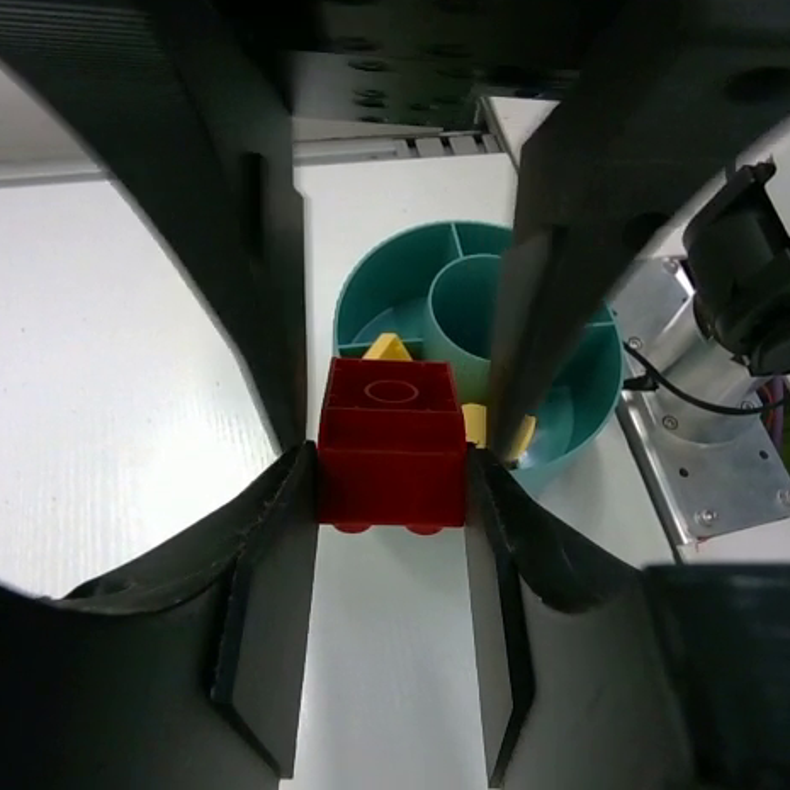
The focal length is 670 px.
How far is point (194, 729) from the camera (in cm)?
6.6
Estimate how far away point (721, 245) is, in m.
0.327
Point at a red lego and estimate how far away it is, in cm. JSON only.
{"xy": [391, 432], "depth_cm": 14.9}
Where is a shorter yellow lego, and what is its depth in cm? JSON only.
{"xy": [388, 347], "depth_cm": 30.7}
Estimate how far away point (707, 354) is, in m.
0.375
